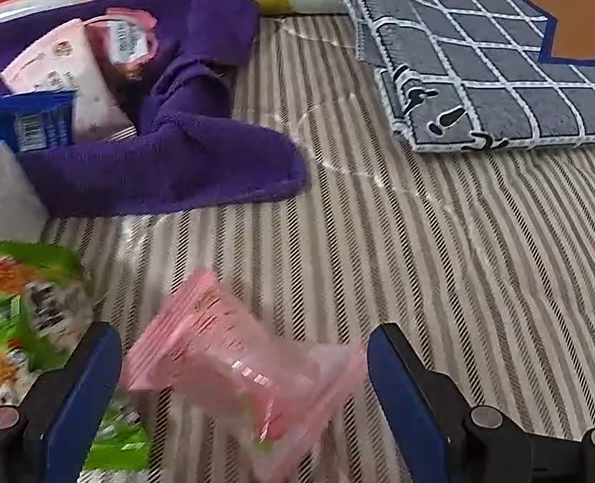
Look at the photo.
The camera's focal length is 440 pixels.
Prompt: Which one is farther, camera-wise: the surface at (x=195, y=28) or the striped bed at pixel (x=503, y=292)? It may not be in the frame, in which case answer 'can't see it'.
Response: surface at (x=195, y=28)

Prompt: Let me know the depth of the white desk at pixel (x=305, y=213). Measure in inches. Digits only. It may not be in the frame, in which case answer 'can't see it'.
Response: can't see it

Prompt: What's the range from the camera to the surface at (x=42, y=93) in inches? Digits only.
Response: 6

